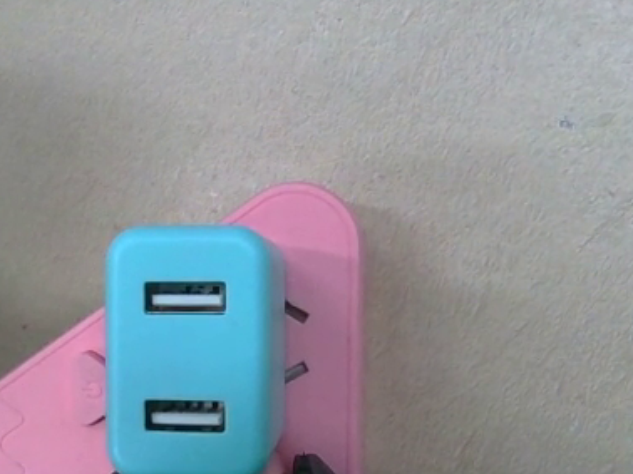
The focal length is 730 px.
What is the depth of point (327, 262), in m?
0.150
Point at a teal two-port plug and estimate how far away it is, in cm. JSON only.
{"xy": [195, 297], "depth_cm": 10.9}
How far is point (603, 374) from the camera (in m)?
0.162
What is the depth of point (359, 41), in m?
0.175
